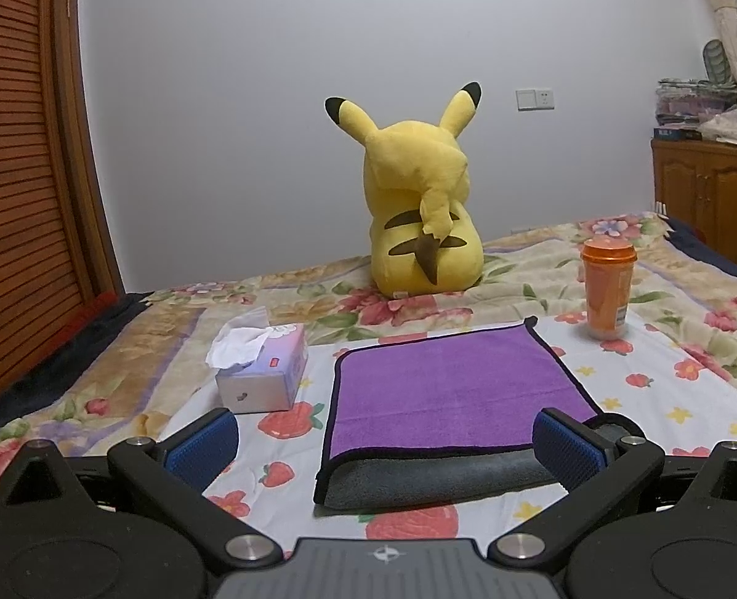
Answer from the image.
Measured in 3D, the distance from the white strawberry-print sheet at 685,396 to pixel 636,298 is 36.3 cm.
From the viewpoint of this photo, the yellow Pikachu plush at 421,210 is 87.5 cm away.
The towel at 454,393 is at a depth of 53.7 cm.
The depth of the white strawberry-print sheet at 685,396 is 43.1 cm.
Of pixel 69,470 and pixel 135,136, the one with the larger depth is pixel 135,136.
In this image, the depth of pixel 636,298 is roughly 75.0 cm.
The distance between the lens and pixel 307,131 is 182.7 cm.
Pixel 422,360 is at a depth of 63.3 cm.
